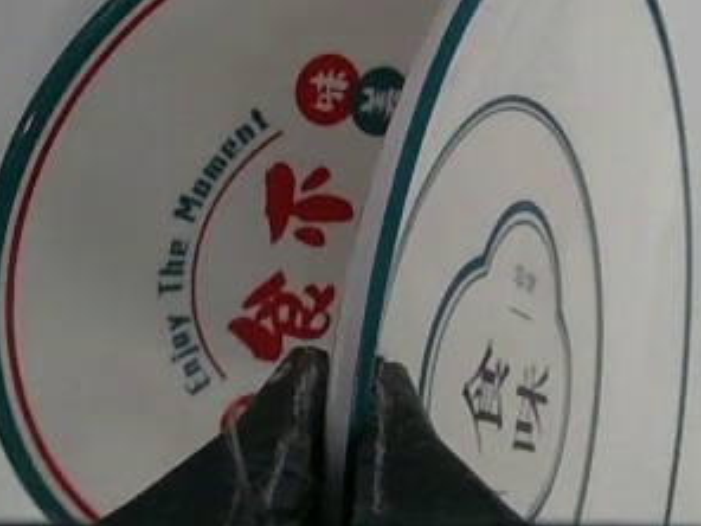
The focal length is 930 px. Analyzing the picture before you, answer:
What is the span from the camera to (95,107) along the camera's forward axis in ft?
0.706

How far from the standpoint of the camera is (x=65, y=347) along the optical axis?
227 mm

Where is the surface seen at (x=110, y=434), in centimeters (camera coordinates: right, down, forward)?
(-6.1, 4.4, 23.9)

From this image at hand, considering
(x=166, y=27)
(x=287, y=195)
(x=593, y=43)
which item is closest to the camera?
(x=166, y=27)

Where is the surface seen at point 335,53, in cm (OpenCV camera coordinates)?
(-0.4, -5.2, 23.0)

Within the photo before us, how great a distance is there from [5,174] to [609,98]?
0.555 feet

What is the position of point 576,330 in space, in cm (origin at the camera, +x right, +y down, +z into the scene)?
(7.0, 2.1, 28.5)

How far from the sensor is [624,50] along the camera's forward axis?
0.279 m

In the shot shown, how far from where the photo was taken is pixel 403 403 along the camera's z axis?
4.59 inches

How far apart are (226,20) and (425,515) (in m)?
0.162

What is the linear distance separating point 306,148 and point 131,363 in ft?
0.229

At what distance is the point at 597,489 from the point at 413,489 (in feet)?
0.871

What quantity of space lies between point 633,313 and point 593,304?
36 mm

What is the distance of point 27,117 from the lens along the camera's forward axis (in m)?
0.211

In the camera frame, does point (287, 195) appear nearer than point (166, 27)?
No

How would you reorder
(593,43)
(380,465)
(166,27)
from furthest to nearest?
(593,43) > (166,27) > (380,465)

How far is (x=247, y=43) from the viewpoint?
22.3 centimetres

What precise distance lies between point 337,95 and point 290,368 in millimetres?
115

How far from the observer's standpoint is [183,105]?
0.729ft

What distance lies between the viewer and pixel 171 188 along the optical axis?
227mm

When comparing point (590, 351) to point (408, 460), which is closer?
point (408, 460)

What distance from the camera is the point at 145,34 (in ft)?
0.705
